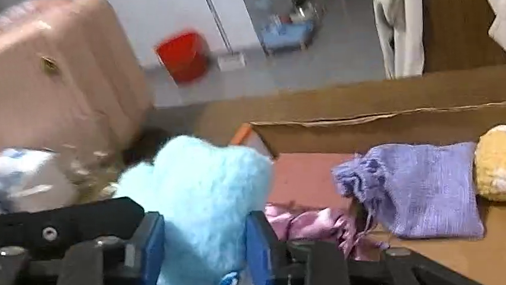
Q1. If this photo were printed across a two-page spread, which page would the purple knitted pouch be on, right or left?
A. right B. left
A1. A.

Q2. Suppose the lens faces south horizontally: is the purple knitted pouch more to the east or west of the image centre?
A. east B. west
A2. B.

Q3. To tow the pink suitcase at (48, 76) closer to the centre of the photo, which side of it should the rope be tied to, left or right?
A. left B. right
A3. B.

